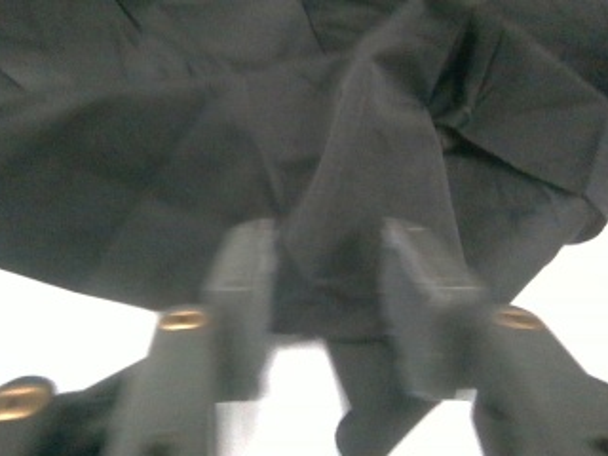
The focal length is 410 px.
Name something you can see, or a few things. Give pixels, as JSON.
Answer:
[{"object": "dark cloth", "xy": [360, 190]}]

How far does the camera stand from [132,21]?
123 millimetres

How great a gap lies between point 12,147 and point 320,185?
0.245ft

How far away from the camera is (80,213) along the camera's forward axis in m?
0.10

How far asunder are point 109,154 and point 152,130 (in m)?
0.01

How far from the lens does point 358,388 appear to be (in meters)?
0.10

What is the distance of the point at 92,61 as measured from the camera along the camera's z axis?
0.11m

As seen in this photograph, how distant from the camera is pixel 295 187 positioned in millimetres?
114

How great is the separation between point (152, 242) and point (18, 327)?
4.2 cm

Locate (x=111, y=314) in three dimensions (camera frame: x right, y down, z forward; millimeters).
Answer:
(-43, 19, 91)

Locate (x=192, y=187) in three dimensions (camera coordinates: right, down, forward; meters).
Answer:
(-0.029, -0.011, 0.105)

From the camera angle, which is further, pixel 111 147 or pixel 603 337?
pixel 603 337

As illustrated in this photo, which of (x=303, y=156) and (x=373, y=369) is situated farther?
(x=303, y=156)

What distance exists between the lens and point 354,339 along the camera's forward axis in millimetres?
99

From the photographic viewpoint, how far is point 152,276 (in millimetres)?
95

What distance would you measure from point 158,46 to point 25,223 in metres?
0.06

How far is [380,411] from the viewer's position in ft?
0.31

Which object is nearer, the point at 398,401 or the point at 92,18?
the point at 398,401
